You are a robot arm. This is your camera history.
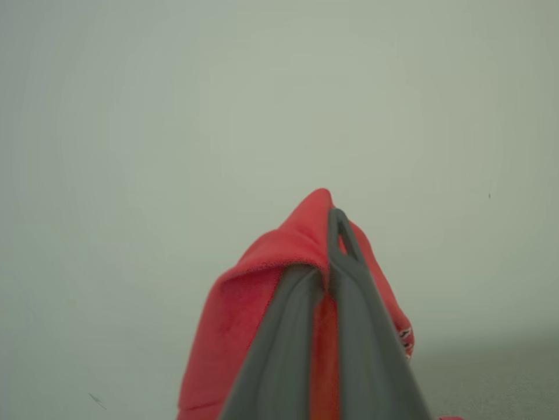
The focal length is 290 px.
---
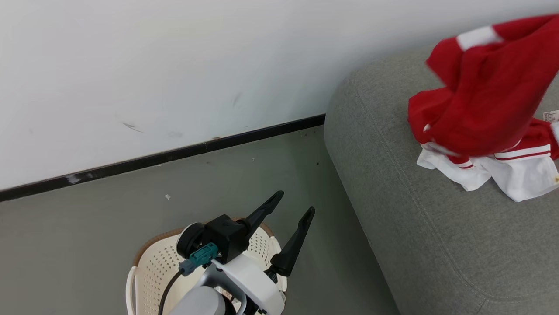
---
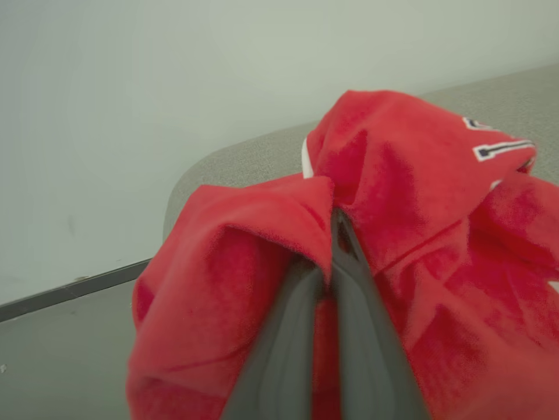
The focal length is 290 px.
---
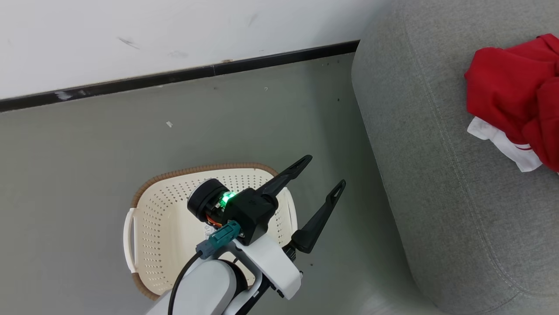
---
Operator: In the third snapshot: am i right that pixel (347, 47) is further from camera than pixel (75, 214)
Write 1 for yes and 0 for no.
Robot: 0
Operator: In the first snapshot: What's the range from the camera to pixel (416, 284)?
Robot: 51.0 cm
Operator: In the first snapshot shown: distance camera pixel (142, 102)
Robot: 47.9 cm
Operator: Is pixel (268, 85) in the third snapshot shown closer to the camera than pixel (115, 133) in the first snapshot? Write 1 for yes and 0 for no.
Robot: 1
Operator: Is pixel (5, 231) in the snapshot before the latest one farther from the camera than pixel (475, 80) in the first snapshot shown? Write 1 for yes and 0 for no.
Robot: 1
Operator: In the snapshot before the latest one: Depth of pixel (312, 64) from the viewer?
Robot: 40.8 cm
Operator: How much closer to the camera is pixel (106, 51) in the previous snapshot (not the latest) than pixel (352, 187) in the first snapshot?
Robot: 11.4 cm
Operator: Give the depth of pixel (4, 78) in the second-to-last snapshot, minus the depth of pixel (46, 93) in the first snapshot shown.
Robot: -12.6 cm
